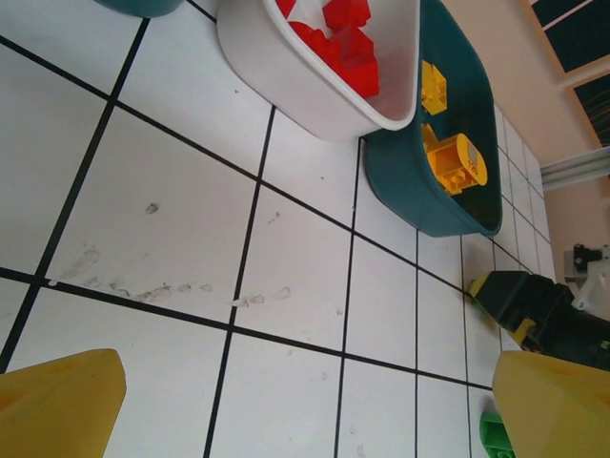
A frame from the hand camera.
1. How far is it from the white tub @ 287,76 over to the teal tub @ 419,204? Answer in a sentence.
I'd say 16.2 cm.
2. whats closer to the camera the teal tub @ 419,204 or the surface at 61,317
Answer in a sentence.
I'd say the surface at 61,317.
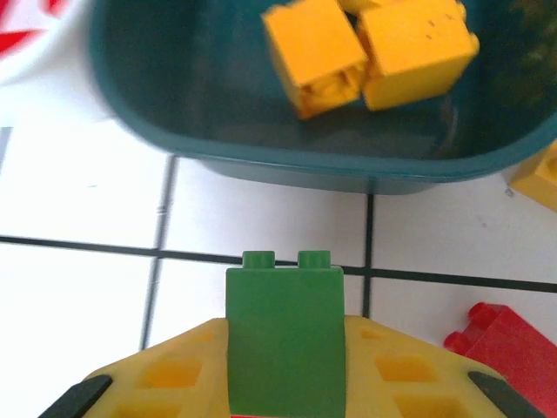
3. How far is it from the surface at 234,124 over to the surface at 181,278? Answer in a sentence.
I'd say 8.0 cm.
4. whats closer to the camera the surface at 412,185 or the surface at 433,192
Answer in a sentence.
I'd say the surface at 412,185.
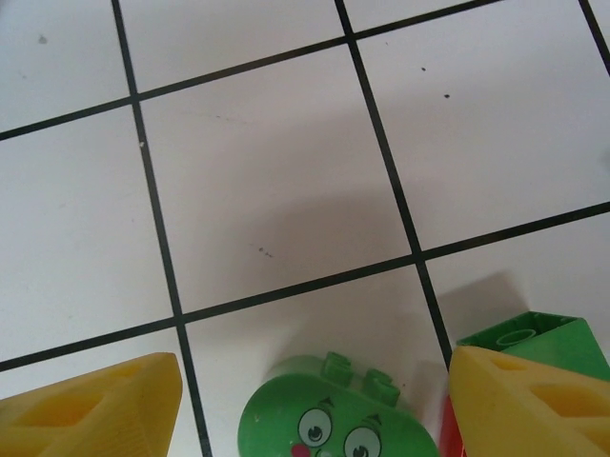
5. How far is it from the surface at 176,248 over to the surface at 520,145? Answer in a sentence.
I'd say 14.9 cm.
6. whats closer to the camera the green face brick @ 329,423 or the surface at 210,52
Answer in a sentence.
I'd say the green face brick @ 329,423.
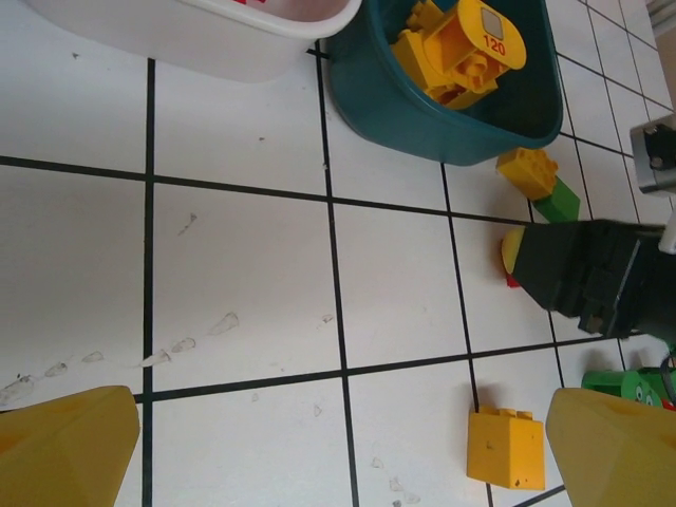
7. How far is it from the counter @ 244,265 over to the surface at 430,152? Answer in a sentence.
I'd say 14.7 cm.
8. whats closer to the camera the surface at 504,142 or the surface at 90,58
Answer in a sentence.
I'd say the surface at 90,58.
